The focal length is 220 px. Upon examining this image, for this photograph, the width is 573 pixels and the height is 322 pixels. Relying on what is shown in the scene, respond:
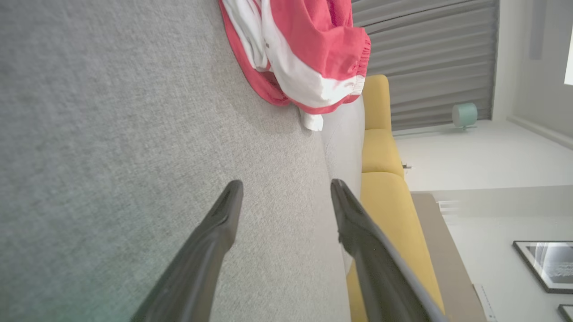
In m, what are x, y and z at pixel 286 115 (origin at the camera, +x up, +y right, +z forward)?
(0.062, 0.000, 0.244)

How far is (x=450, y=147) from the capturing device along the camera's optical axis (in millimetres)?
2529

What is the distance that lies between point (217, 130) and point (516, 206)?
243.1cm

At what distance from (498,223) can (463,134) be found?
1.588m

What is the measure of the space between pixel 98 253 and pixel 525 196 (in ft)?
8.093

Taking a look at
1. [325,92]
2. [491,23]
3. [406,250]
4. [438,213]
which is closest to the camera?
[325,92]

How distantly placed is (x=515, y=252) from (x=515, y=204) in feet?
1.495

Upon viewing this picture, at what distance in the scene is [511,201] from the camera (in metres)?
1.656

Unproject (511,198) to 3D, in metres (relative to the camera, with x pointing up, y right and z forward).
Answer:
(-0.221, 1.778, 1.646)

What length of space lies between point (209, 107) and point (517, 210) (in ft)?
8.078

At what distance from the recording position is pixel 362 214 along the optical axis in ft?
0.269

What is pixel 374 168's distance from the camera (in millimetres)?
1772

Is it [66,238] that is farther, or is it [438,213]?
[438,213]

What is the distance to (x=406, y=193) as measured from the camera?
4.697ft

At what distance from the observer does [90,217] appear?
8.4 cm

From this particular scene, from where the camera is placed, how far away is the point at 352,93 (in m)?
0.234

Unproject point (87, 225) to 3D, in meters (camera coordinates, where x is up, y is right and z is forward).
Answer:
(-0.022, -0.079, 0.083)

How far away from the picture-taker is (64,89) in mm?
78

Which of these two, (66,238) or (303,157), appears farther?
(303,157)

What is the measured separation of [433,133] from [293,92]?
357.8cm

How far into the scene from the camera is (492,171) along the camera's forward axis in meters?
1.888

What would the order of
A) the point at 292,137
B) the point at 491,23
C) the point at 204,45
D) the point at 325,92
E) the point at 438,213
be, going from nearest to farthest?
the point at 204,45 < the point at 325,92 < the point at 292,137 < the point at 438,213 < the point at 491,23

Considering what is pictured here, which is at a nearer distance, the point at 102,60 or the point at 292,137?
the point at 102,60
